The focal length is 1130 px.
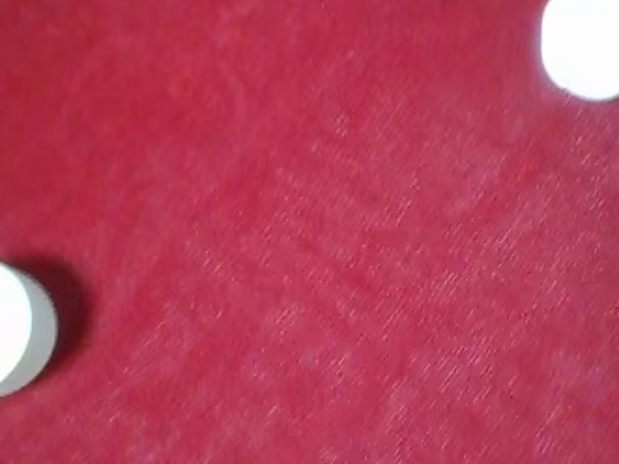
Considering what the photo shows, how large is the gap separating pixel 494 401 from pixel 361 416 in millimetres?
56

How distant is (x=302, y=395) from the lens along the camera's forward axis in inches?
18.95

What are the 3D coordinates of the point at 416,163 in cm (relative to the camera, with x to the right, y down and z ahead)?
(4.6, -3.0, 49.2)

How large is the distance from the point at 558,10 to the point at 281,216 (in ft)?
0.477

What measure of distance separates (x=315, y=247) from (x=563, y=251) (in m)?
0.106

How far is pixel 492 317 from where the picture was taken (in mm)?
479

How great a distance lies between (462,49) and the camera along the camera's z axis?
497 mm

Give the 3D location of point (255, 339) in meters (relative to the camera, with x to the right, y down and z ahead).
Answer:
(-0.023, 0.046, 0.487)

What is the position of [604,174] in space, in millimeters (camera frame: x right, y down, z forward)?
(126, -24, 484)

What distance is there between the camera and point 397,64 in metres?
0.499

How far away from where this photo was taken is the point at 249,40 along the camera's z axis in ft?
1.663

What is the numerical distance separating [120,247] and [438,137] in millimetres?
147

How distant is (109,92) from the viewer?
1.672ft

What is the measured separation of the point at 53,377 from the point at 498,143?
21.7cm

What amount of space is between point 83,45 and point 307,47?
0.336 feet

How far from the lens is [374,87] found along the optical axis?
0.498 m

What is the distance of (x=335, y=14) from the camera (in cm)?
50.5

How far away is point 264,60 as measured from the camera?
1.657 ft

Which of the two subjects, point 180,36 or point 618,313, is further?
point 180,36

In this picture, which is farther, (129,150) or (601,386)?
(129,150)
